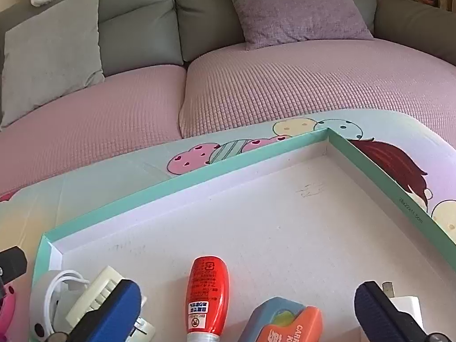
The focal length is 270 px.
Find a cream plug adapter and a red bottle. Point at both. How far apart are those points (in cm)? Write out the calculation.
Cream plug adapter: at (98, 290), depth ≈ 15.3 cm
Red bottle: at (206, 300), depth ≈ 15.3 cm
Offset in the image plane ≈ 7.3 cm
Depth offset = 15.3 − 15.3 = 0.0 cm
Total distance = √(offset in the image plane² + depth offset²) = √(7.3² + 0.0²) = 7.3 cm
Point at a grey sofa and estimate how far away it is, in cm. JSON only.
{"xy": [214, 13], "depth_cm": 69.4}
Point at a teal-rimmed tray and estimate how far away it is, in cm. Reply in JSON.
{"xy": [174, 197], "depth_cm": 23.0}
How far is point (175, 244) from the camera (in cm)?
21.0
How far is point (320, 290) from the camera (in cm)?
16.7
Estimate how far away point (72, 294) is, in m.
0.163
